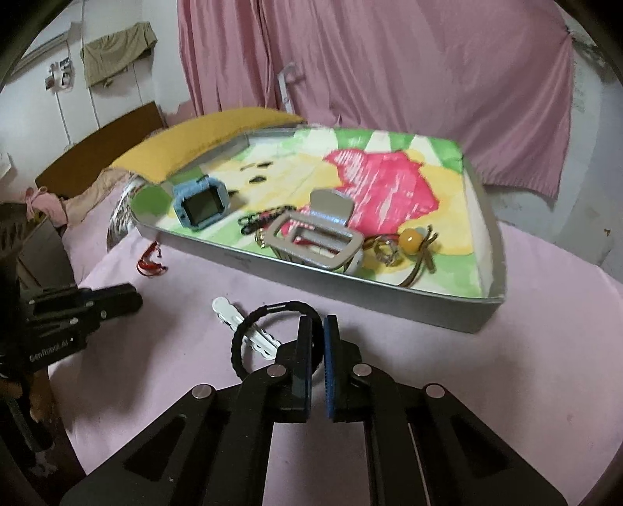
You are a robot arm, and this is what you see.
Estimate the distance from the camera to point (276, 188). Report lengths in mm. No need to be exact. Answer in JSON.
Answer:
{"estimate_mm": 257}
Given 100 mm, is point (111, 255) nearer the camera than that? Answer in JSON.
Answer:
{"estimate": false}
How much extra depth does point (175, 133) have over point (369, 296) (mm)? No need to be exact. Answer in JSON.
Answer:
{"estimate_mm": 415}
